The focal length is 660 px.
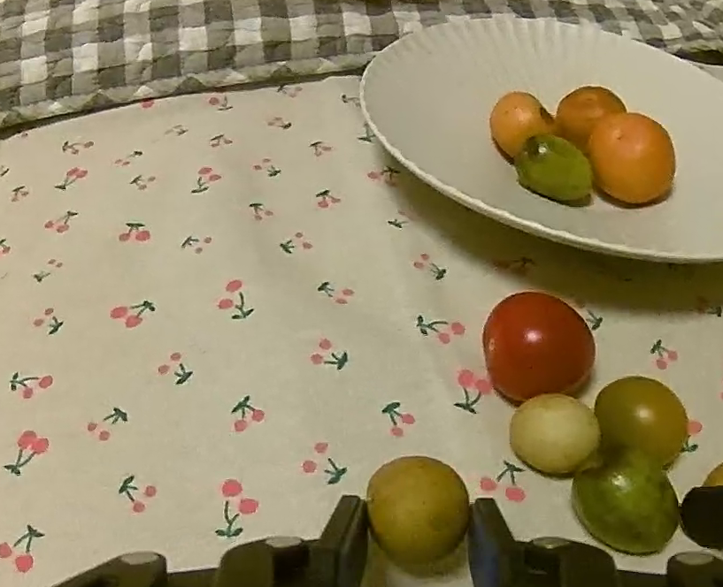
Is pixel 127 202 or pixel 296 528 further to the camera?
pixel 127 202

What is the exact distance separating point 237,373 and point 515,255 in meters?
0.121

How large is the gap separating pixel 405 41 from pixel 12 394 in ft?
0.815

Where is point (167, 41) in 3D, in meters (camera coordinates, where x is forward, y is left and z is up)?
(0.339, 0.109, 0.142)

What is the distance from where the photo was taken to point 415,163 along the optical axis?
0.821ft

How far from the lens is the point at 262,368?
0.721 ft

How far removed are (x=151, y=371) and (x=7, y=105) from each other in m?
0.209

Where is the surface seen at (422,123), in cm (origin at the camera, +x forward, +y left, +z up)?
(29.4, -2.7, 7.8)

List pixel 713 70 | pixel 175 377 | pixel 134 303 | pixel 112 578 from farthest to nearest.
pixel 713 70 > pixel 134 303 > pixel 175 377 > pixel 112 578

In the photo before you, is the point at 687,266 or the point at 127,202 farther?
the point at 127,202

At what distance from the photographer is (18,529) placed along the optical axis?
17.6 centimetres

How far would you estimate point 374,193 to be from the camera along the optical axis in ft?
0.952

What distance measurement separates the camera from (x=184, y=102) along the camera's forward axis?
342mm

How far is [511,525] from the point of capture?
18.1 cm

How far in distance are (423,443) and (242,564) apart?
0.115m

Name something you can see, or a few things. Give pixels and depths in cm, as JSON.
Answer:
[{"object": "cherry-print cloth", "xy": [74, 331], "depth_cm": 23.3}, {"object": "yellow-brown fruit", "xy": [417, 512], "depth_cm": 13.9}, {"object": "checked blanket", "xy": [74, 3], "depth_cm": 33.6}]

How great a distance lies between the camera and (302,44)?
0.352 meters

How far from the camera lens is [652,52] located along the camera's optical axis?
0.340 metres
